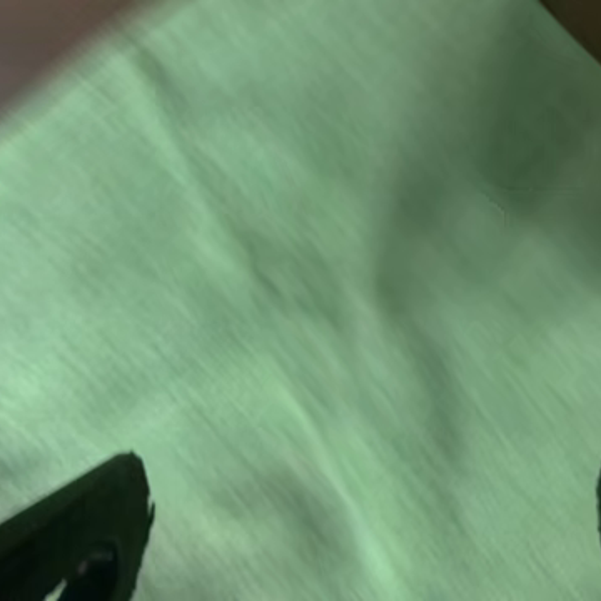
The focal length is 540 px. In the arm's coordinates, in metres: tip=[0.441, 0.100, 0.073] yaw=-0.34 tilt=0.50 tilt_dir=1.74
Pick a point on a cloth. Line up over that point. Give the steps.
Cloth: at (329, 259)
Spot straight below the gripper: (431, 405)
Offset right in the image ≈ -0.035 m
Offset up in the image ≈ 0.048 m
Image right, in the arm's axes = (cos(yaw), sin(yaw)) = (cos(-0.34), sin(-0.34)) = (0.943, -0.333)
Image up, in the arm's axes = (-sin(yaw), cos(yaw)) = (0.333, 0.943)
Move = offset right × image right + offset up × image up = -0.035 × (0.943, -0.333) + 0.048 × (0.333, 0.943) = (-0.017, 0.057) m
Target = tip + move = (0.441, 0.100) + (-0.017, 0.057) = (0.424, 0.157) m
Length of the move = √((-0.017)² + 0.057²) = 0.059 m
Already lined up (within 0.02 m)? 0.059 ≥ 0.02, so no
